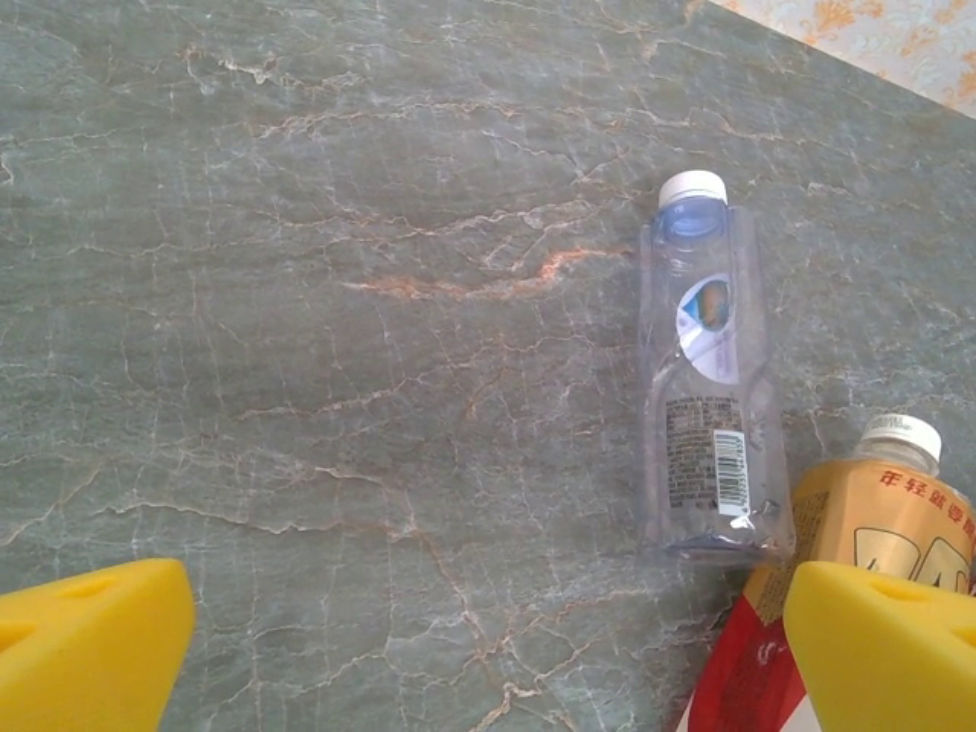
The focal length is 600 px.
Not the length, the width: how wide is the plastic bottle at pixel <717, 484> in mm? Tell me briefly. About 49 mm, judging by the image.
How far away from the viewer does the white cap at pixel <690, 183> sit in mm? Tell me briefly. 286 mm, roughly.
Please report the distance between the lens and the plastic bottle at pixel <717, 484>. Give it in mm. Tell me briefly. Its depth is about 208 mm.
